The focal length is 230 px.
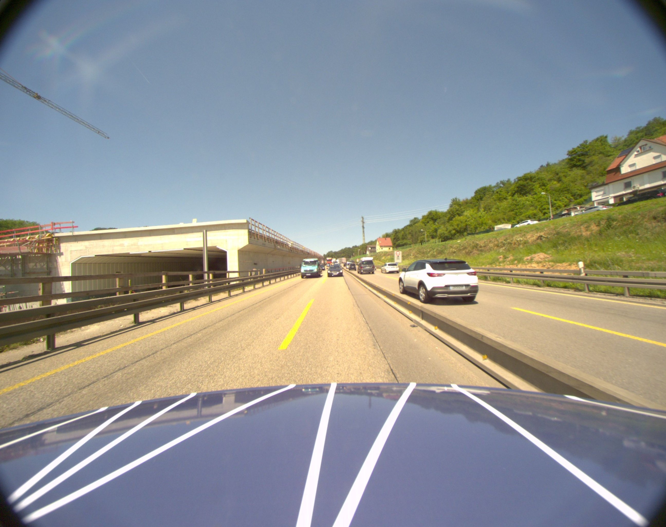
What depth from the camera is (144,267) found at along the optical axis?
3235 cm

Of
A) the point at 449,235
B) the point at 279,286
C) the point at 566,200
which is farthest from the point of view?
the point at 449,235

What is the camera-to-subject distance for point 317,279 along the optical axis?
25631 millimetres

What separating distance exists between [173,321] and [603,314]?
1284 centimetres

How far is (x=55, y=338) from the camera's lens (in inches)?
177

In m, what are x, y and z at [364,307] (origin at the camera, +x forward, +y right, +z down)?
(8.80, 1.12, 1.55)

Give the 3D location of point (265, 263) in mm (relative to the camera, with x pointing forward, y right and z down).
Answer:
(32063, -9420, -380)

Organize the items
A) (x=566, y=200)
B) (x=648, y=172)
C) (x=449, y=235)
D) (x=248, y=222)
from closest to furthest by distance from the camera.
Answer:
(x=248, y=222) → (x=648, y=172) → (x=566, y=200) → (x=449, y=235)

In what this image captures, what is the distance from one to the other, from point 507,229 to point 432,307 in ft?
162

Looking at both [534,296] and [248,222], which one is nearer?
[534,296]

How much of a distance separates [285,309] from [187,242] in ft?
65.0

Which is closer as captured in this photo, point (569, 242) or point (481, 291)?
point (481, 291)

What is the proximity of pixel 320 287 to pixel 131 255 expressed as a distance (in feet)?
77.5

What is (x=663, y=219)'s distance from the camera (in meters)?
22.1

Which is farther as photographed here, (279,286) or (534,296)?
(279,286)

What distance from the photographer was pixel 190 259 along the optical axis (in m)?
41.3

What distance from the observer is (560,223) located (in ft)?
113

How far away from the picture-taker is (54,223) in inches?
922

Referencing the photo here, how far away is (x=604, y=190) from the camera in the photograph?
4520cm

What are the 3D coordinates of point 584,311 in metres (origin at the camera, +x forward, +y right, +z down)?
(6.97, 7.45, 1.35)

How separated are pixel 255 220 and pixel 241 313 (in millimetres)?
18726

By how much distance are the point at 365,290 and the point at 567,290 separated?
30.1 ft

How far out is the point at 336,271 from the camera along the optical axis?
28.0m
